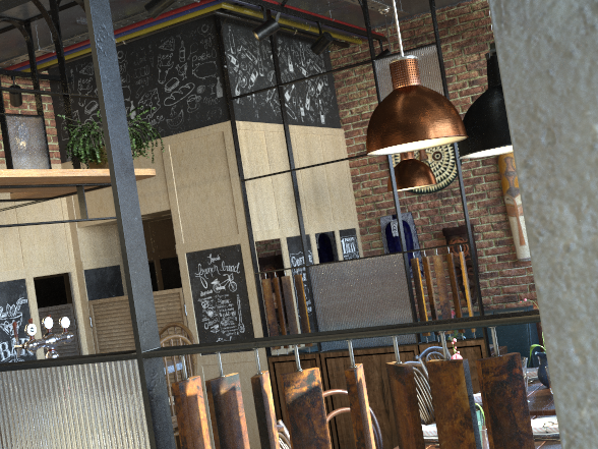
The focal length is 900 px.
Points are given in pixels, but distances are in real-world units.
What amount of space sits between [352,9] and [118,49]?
6.04 feet

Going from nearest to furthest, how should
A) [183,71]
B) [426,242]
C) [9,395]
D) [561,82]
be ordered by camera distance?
[561,82], [9,395], [183,71], [426,242]

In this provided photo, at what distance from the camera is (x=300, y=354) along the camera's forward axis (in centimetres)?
619

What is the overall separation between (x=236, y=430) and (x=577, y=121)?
29.3 inches

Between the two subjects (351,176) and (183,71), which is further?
(351,176)

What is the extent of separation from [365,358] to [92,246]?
103 inches

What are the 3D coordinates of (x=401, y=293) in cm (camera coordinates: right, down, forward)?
(66, 45, 582)

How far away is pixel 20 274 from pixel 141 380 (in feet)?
18.1

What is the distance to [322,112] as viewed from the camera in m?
7.66

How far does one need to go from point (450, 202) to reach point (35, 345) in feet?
12.6

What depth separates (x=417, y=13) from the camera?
24.5 ft

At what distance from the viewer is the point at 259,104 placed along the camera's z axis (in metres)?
6.78

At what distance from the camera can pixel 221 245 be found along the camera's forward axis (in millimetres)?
6470

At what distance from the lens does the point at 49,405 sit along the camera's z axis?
1614 mm

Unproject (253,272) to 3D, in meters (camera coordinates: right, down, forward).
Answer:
(-0.32, 0.34, 6.34)

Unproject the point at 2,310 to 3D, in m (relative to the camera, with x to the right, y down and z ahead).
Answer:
(-2.16, 0.62, 6.49)

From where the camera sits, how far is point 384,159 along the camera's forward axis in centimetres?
773

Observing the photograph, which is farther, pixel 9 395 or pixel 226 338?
pixel 226 338

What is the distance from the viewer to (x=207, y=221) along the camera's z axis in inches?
257

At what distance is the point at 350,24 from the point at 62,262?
2955mm

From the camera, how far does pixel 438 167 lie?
293 inches

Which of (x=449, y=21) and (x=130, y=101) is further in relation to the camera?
(x=449, y=21)

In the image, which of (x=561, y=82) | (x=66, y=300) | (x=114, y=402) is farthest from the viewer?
(x=66, y=300)
